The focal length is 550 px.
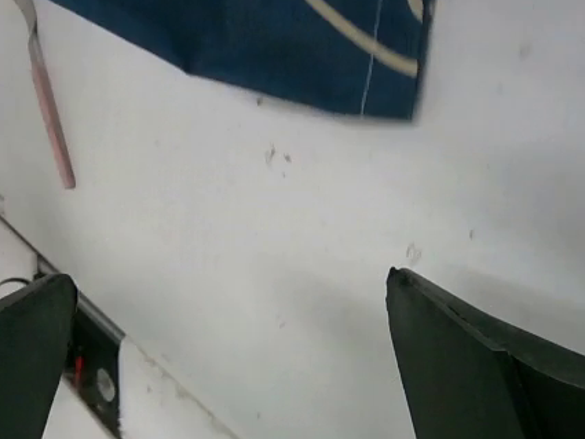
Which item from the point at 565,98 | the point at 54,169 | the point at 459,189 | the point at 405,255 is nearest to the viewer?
the point at 565,98

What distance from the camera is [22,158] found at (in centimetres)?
55.2

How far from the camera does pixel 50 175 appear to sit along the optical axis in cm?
49.8

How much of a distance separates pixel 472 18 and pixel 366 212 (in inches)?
3.31

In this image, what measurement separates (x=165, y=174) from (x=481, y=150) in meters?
0.210

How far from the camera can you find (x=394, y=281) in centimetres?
14.7

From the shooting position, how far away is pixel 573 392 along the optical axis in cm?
6.8

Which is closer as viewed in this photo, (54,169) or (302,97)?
(302,97)

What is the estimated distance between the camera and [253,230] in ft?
0.938

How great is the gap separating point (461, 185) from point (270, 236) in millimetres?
110

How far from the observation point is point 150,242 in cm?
37.3

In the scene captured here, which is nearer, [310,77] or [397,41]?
[397,41]

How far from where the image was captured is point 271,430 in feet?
1.000

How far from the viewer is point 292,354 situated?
281mm

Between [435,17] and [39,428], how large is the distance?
0.575 ft

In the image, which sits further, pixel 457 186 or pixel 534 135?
pixel 457 186

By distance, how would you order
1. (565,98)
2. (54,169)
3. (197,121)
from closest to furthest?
(565,98)
(197,121)
(54,169)

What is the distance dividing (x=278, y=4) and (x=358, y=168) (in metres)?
0.079

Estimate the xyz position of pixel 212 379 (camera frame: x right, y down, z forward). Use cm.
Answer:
(-5.1, 10.1, 34.2)

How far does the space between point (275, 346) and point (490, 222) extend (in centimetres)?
14.1

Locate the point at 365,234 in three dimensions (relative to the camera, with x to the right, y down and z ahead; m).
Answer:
(0.030, 0.006, 0.232)

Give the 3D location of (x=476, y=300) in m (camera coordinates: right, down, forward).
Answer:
(0.065, 0.029, 0.200)

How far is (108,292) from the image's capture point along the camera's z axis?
442 mm
